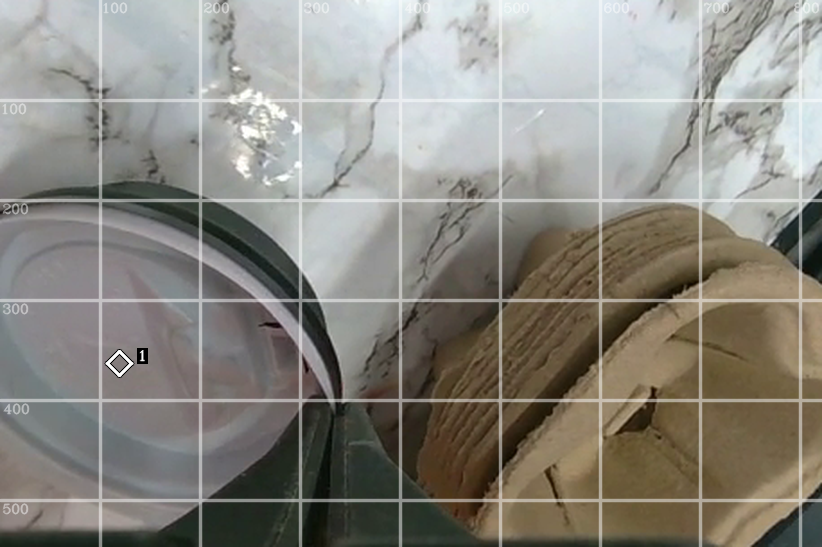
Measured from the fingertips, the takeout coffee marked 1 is fifty-seven millimetres away.
